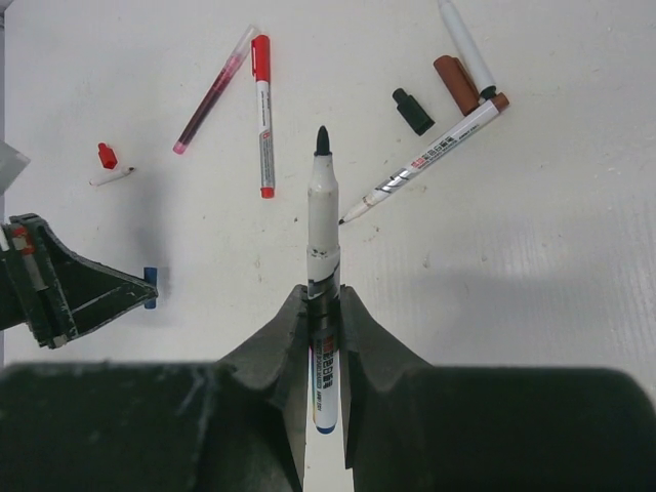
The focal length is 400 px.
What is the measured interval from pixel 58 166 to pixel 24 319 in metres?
0.337

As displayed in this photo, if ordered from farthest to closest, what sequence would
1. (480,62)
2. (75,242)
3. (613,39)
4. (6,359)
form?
(6,359)
(75,242)
(480,62)
(613,39)

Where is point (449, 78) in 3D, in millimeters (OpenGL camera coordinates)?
(75, 107, -249)

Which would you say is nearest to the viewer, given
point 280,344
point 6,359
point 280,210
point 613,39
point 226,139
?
point 280,344

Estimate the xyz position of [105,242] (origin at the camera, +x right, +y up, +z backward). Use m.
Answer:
(-0.269, 0.008, -0.475)

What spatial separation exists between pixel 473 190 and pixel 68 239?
0.519m

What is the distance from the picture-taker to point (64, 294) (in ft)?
1.000

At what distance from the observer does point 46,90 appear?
583 millimetres

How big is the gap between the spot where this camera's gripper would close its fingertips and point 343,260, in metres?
0.145

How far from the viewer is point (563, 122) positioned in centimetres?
22.1

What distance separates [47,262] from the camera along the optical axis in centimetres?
29.1

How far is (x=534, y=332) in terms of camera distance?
22.4 centimetres

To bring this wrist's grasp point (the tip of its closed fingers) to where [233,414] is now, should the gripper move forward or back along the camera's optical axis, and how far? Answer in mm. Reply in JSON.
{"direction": "back", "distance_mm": 104}

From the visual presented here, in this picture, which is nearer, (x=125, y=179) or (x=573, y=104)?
(x=573, y=104)

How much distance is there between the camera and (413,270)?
26.5cm

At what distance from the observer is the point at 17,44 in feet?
2.142

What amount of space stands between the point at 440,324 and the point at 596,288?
0.088m

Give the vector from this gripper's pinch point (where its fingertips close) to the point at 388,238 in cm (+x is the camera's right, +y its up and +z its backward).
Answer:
(4.2, 2.5, -12.6)

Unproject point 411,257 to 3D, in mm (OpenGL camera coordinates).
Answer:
(55, -6, -266)

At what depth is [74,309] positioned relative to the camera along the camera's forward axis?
1.041 ft

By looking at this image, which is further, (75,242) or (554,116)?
(75,242)

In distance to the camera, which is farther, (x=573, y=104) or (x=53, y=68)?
(x=53, y=68)

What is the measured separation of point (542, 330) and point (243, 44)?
331mm

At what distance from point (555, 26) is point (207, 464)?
0.911 feet

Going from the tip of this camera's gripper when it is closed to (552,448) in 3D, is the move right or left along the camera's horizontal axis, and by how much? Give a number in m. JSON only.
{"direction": "right", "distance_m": 0.019}

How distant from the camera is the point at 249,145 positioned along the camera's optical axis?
352mm

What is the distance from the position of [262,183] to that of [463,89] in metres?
0.168
